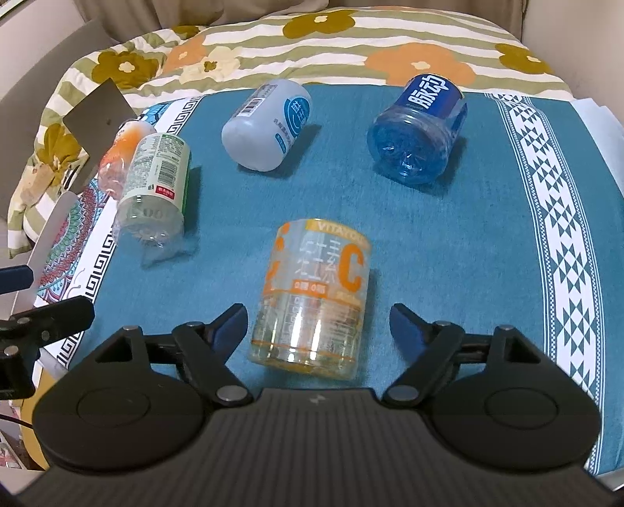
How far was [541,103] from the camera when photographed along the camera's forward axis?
0.864 feet

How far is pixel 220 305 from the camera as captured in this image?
7.98 inches

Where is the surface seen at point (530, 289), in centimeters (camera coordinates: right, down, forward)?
(15.6, 3.6, 16.6)

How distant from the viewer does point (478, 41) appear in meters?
0.67

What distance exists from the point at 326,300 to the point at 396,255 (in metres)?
0.10

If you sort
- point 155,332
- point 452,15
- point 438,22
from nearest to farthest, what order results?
point 155,332, point 438,22, point 452,15

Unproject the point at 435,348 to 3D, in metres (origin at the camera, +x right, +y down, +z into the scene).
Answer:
(0.035, 0.032, 0.076)

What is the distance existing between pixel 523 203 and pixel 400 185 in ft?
0.36

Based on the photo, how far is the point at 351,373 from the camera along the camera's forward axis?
11.8 cm

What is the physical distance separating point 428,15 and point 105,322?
47.67 inches

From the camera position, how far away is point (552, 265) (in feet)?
0.56

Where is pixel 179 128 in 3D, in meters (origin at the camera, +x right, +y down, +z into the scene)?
(-0.177, -0.145, 0.331)

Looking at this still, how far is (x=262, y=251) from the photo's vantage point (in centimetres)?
21.9

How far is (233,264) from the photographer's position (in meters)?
0.22

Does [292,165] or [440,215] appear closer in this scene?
[440,215]

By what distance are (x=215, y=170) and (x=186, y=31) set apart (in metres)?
1.40

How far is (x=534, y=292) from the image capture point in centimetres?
16.4

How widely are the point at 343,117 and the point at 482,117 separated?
0.15 m

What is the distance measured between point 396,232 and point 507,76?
2.306 feet

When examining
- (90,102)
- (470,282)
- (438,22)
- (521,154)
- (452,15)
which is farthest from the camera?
(452,15)

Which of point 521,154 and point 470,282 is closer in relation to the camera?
point 470,282

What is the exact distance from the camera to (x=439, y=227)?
0.20 metres
